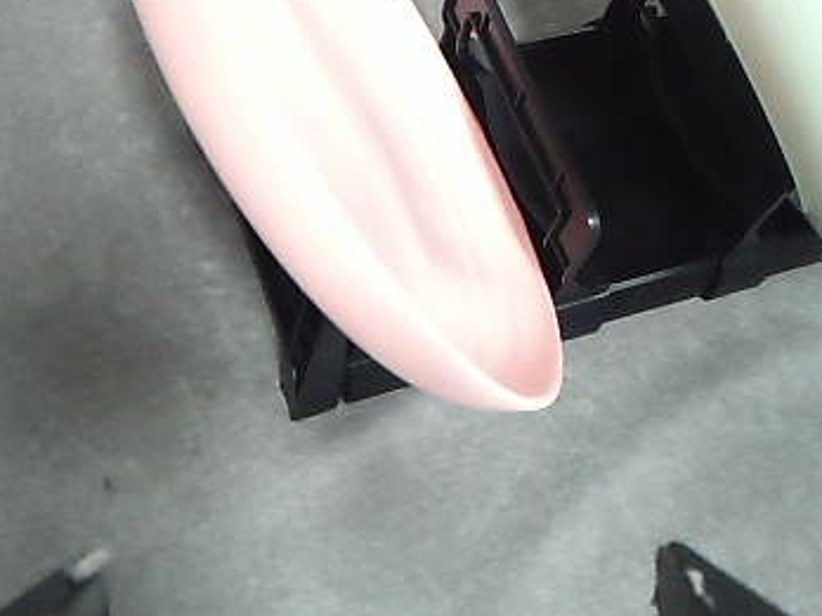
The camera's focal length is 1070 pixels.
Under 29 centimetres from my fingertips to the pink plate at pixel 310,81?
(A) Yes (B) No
(A)
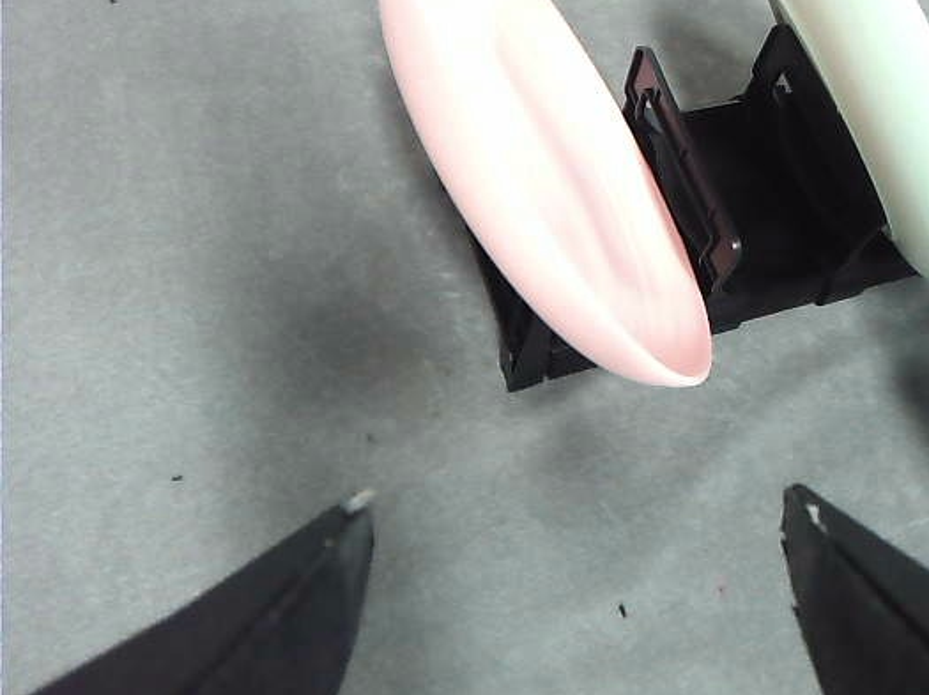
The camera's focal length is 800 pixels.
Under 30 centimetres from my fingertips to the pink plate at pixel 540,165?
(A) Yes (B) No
(A)
